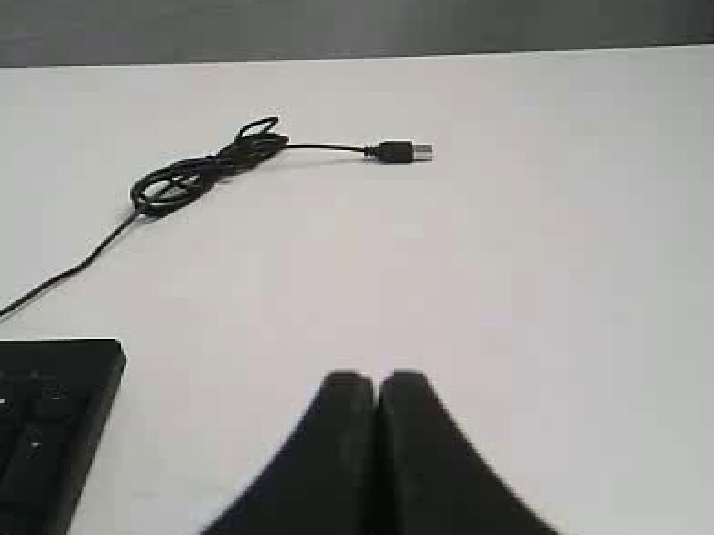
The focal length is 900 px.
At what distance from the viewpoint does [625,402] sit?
34.5 centimetres

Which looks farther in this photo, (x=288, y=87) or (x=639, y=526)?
(x=288, y=87)

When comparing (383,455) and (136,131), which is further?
(136,131)

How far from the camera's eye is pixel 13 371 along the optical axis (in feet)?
1.125

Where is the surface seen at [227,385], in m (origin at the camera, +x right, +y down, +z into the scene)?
(-0.051, 0.047, 0.360)

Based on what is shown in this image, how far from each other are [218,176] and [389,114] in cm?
12.8

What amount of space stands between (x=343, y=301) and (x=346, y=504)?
0.320 metres

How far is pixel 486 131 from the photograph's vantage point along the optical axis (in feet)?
1.762

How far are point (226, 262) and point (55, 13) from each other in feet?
2.608

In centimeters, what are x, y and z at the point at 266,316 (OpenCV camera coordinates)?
(-4.0, 2.1, 39.6)

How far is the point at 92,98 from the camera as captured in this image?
59.5cm

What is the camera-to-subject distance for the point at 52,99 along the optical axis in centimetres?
59.4

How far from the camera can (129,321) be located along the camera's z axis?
1.299 ft

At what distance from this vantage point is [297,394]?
1.165ft

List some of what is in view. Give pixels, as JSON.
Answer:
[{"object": "coiled cable", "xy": [207, 173]}]

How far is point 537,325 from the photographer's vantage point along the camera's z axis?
1.261ft

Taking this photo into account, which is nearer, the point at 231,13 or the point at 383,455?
the point at 383,455

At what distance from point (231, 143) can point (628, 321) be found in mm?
261
